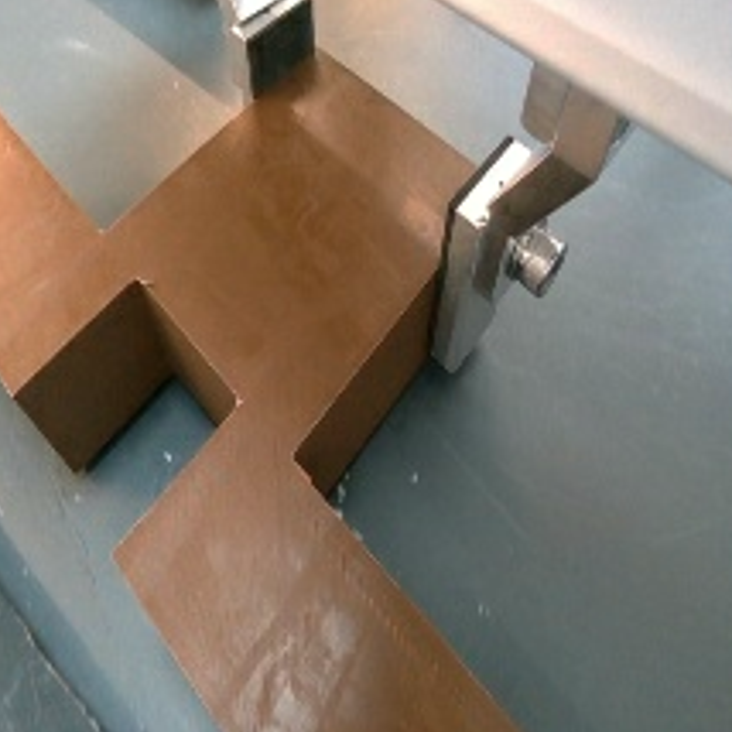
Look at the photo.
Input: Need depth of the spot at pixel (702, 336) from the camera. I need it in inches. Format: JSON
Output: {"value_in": 6.0}
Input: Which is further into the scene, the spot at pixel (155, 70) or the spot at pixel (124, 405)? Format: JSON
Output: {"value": "spot at pixel (155, 70)"}
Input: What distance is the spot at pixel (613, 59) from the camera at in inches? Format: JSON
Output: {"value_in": 2.5}
